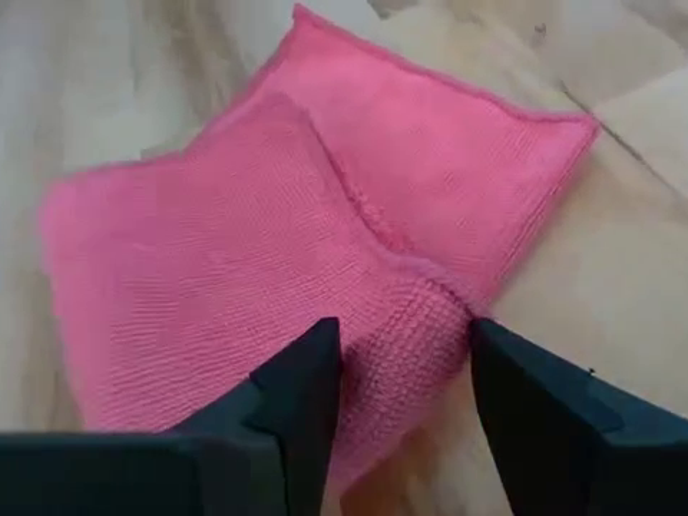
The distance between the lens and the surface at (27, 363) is 18 cm.
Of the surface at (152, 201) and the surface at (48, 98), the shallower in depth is the surface at (152, 201).
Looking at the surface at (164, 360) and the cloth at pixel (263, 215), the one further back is the cloth at pixel (263, 215).
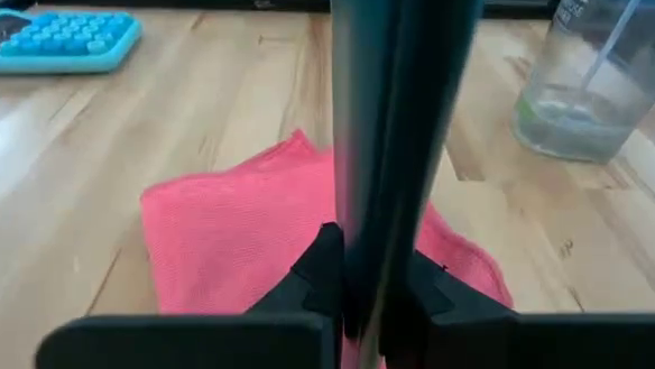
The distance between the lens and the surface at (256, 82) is 36 cm.
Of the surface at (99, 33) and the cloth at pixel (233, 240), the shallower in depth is the cloth at pixel (233, 240).
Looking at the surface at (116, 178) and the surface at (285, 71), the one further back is the surface at (285, 71).
